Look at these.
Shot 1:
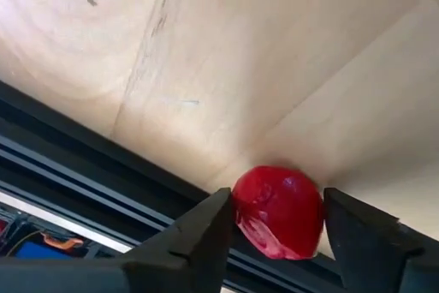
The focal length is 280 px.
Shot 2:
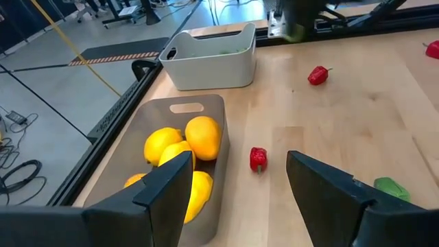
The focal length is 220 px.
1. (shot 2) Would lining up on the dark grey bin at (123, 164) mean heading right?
nope
